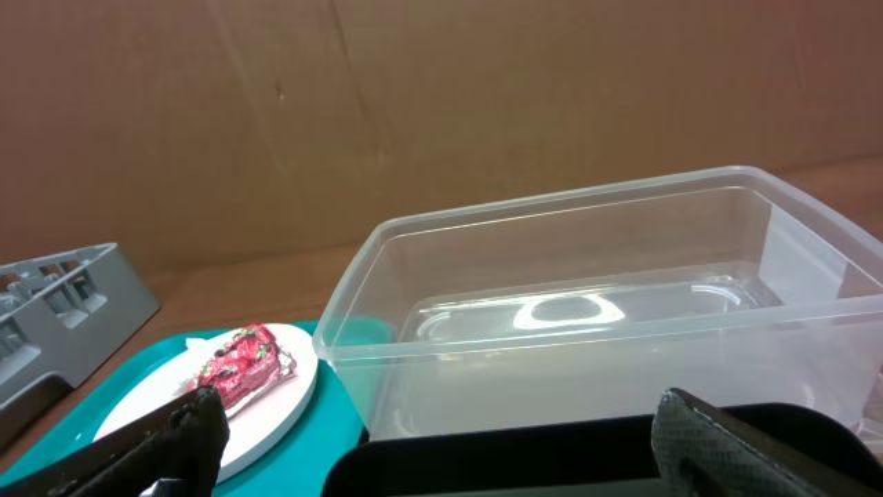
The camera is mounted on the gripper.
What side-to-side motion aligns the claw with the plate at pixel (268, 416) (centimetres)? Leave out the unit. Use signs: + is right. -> -13.7
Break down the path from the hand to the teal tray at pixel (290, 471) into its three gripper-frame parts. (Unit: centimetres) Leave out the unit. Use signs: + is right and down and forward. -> [-10.5, 20.4, 14.8]
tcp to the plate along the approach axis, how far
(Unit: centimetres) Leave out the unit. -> 19.6
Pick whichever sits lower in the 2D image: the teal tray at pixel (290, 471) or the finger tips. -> the teal tray at pixel (290, 471)
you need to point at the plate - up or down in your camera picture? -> down
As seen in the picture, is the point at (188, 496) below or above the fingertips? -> below
